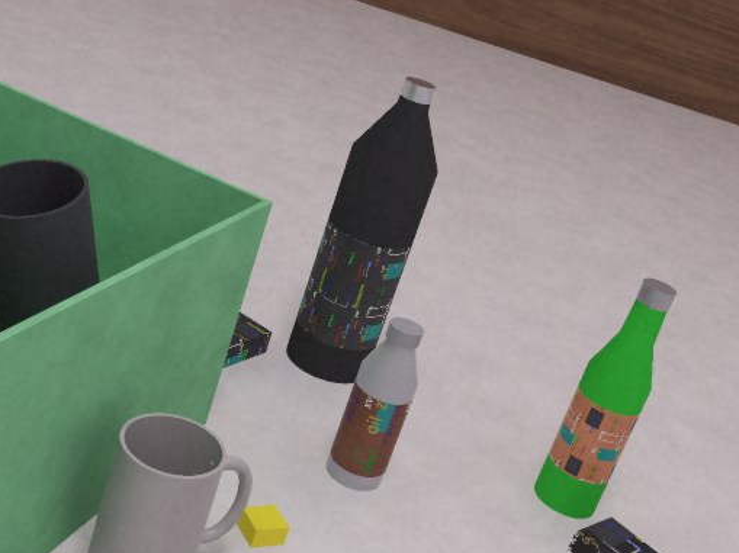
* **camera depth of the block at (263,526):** 88 centimeters.
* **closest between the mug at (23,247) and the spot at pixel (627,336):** The mug at (23,247).
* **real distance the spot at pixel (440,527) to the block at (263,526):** 18 centimeters.
